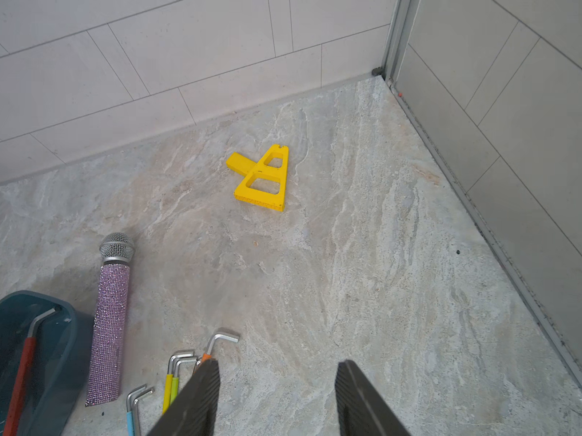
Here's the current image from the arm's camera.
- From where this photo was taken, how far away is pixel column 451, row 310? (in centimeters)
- 33.8 cm.
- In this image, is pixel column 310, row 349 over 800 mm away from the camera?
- No.
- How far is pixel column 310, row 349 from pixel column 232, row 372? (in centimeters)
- 11.3 cm.
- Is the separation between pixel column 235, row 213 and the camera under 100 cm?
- Yes.
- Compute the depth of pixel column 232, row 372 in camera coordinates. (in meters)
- 0.327 m.
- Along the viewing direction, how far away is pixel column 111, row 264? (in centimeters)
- 38.8 cm.
